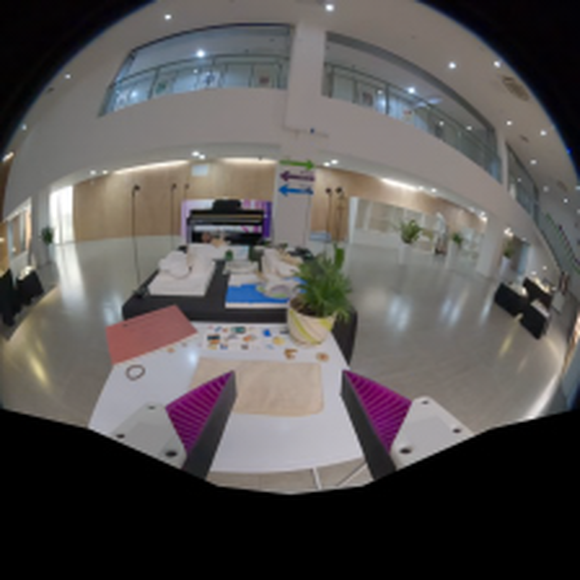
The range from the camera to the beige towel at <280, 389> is 0.60 m.
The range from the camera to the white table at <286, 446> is 0.45 m.
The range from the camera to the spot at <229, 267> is 1.48 m.
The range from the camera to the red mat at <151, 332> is 0.75 m.
